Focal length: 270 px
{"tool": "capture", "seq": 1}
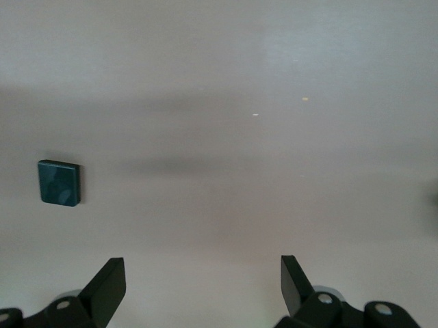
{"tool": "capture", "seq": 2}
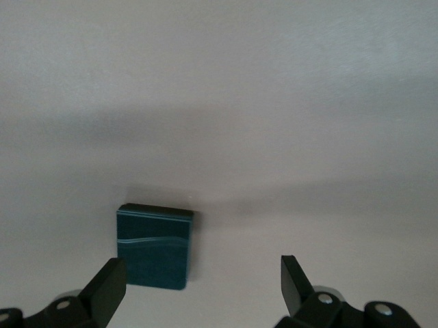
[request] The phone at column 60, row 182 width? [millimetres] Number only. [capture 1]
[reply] 78
